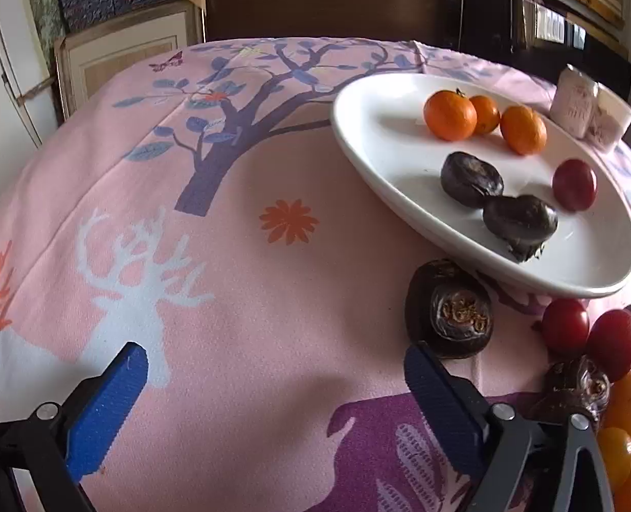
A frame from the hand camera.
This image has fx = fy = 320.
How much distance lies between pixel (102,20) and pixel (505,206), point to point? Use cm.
145 cm.
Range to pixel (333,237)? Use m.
0.17 m.
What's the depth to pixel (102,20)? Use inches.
30 in.
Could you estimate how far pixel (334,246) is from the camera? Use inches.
7 in.
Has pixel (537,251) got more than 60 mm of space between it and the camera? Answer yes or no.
Yes.
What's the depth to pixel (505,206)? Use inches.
5 in.
